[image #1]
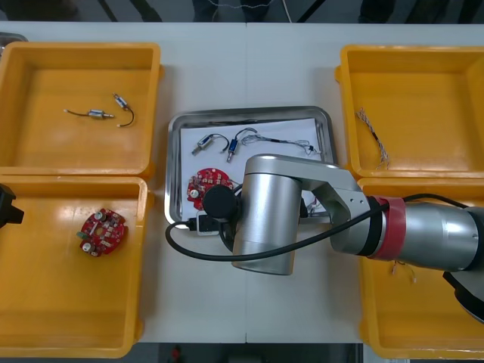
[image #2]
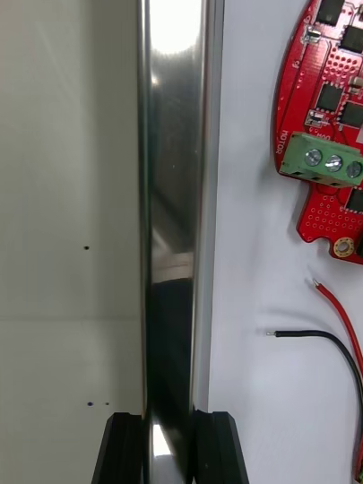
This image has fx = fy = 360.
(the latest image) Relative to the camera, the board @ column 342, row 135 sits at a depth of 10.2 cm.
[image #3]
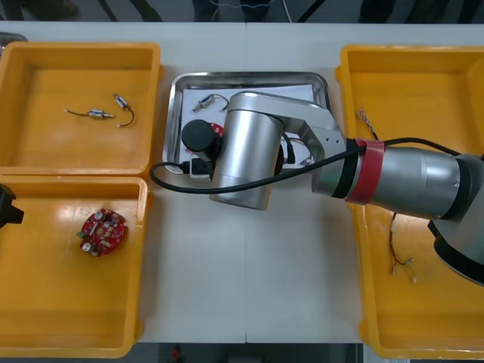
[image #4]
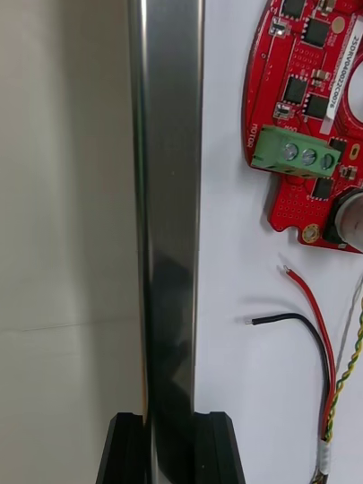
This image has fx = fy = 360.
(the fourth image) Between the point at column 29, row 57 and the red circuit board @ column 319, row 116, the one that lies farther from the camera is the red circuit board @ column 319, row 116.
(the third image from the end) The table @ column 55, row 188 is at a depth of 9.7 cm.
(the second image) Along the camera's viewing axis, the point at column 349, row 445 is 15.0 cm out.
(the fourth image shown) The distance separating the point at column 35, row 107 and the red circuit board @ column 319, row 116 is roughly 9.3 cm.
